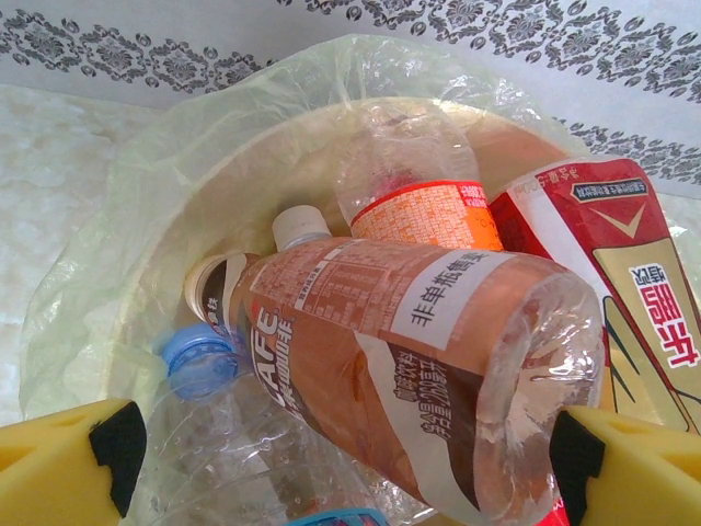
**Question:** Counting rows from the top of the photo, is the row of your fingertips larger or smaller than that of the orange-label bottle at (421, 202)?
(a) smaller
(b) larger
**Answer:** (b) larger

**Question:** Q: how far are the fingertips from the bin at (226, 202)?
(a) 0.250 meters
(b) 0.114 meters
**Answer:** (b) 0.114 meters

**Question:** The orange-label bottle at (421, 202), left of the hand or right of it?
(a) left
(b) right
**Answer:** (b) right

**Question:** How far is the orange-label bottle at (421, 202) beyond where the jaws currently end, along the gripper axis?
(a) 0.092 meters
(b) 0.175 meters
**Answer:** (a) 0.092 meters

